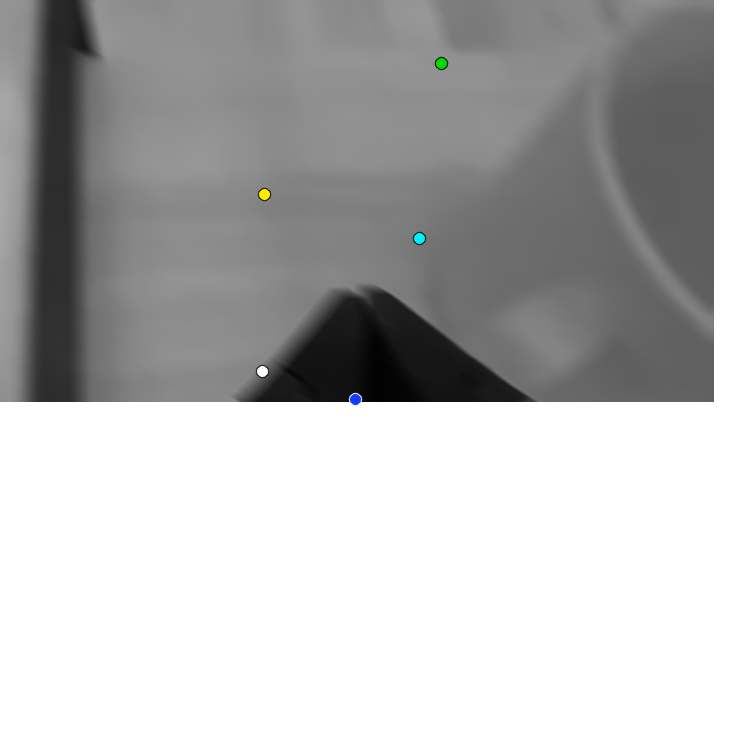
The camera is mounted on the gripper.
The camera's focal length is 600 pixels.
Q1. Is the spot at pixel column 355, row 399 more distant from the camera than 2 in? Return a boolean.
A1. True

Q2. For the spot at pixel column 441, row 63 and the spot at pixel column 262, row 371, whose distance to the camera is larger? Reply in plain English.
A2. the spot at pixel column 441, row 63

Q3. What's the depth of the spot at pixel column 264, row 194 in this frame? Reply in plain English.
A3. It's about 7.6 in away.

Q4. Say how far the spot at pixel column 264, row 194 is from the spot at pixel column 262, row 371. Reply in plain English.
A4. The distance is about 2.2 in.

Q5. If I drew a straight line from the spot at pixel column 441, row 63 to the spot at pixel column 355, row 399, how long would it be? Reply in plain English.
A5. Looks like 7.6 in.

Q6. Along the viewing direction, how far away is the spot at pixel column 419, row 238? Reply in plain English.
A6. It's roughly 7.8 in from the lens.

